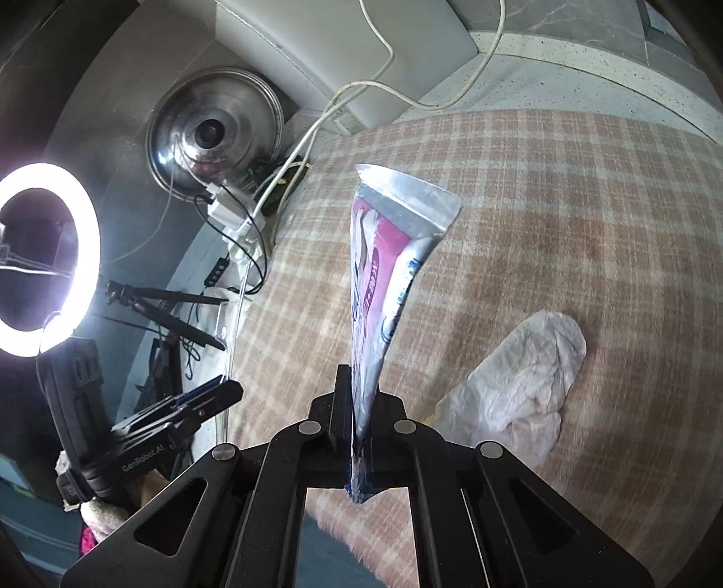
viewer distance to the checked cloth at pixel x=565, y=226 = 6 in
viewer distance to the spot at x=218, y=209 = 13 in
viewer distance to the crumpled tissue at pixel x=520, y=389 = 6 in
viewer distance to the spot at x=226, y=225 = 14 in
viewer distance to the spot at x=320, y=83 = 12 in
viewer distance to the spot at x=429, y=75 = 12 in
